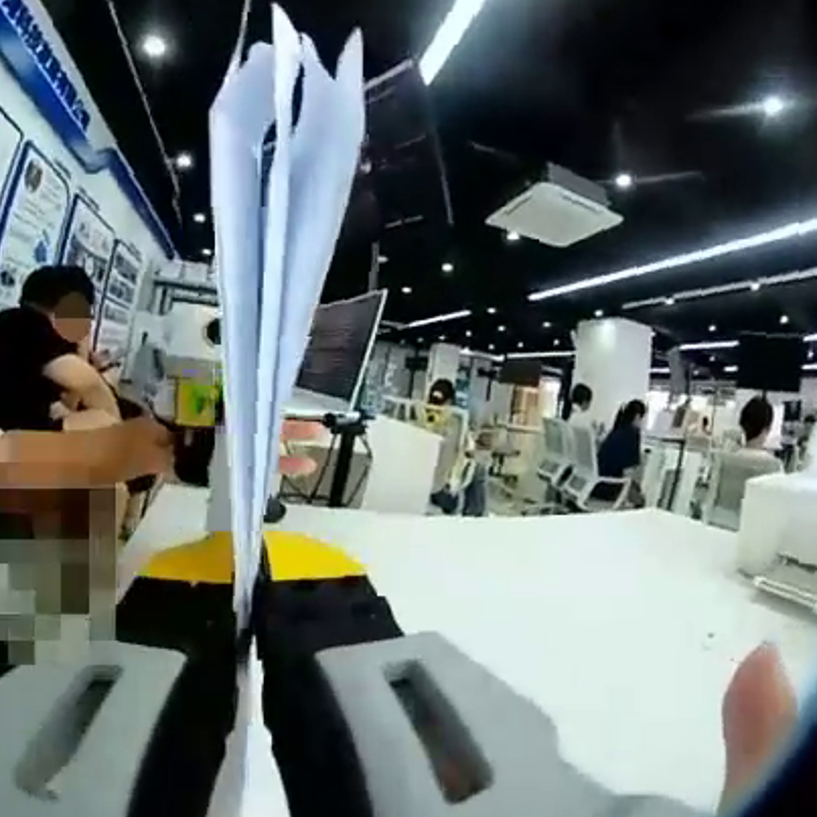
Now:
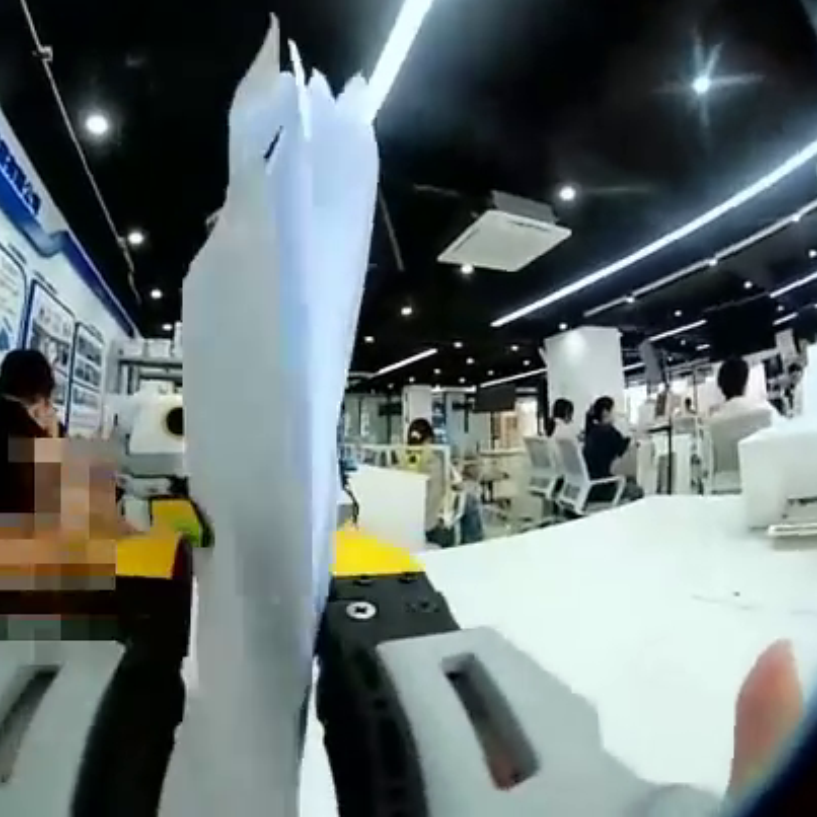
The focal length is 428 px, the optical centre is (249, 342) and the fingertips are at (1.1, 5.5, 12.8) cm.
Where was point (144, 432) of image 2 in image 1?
[181, 339]
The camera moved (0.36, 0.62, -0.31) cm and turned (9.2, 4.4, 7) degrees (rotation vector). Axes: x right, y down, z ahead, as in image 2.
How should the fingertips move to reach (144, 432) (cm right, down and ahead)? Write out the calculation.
Match in image 1: (181, 339)
Lens distortion: too large to triangulate
Estimated depth ~ 30.7 cm
Right of the camera ~ -7.8 cm
Down from the camera ~ 6.8 cm
From the fingertips = (right, down, depth) - fingertips = (-7.8, 6.8, 30.7) - (1.1, 5.5, 12.8) = (-8.9, 1.3, 17.9) cm
Between the fingers? no
